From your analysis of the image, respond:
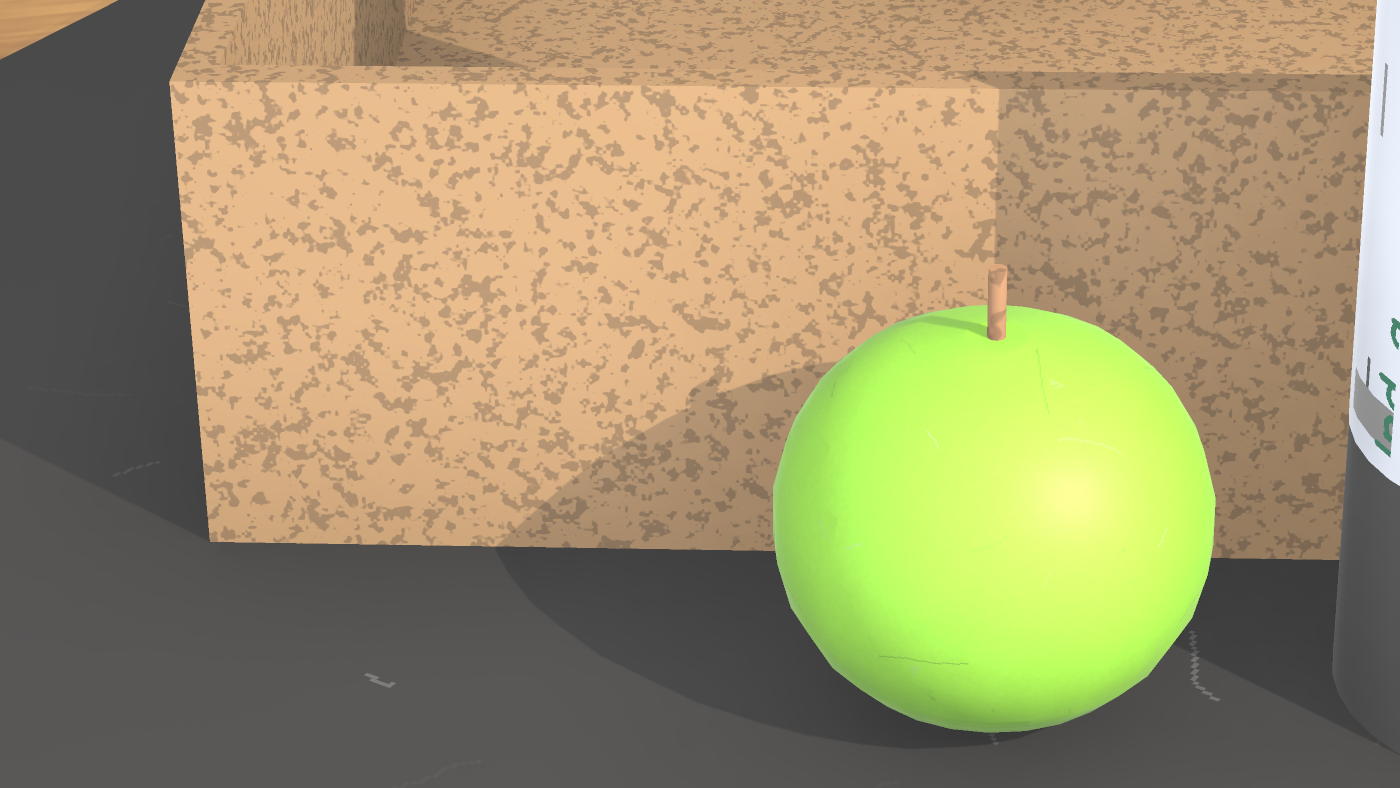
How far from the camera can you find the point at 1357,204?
21.82 inches

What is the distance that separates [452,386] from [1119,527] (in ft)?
0.37

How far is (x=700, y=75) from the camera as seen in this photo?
0.56 meters

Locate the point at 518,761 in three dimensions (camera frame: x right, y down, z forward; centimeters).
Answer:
(-2.5, 5.0, 53.8)

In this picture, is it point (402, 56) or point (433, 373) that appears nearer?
point (433, 373)

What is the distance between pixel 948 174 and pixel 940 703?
0.258 ft

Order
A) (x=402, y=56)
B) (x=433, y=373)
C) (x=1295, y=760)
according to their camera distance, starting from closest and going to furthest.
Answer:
(x=1295, y=760), (x=433, y=373), (x=402, y=56)

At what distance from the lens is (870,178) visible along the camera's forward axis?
1.827 ft

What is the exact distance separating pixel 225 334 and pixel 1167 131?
0.456 feet

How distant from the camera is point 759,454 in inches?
22.80

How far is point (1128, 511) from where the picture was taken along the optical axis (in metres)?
0.51

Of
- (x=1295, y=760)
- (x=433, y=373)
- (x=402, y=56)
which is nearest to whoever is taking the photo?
(x=1295, y=760)

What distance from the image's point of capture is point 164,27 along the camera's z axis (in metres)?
0.77

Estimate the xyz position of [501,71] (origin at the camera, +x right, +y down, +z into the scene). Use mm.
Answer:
(-28, -45, 558)

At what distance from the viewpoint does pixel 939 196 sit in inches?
21.96

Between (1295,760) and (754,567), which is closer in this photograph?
(1295,760)

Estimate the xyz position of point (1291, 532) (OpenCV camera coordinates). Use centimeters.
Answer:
(8.7, 2.0, 58.0)

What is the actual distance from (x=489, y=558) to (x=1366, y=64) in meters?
0.23

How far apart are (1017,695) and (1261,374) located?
0.07 meters

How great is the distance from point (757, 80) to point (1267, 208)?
74mm

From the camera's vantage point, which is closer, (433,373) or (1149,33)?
(433,373)

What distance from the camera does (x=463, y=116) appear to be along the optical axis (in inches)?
21.90

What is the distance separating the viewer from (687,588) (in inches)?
22.75
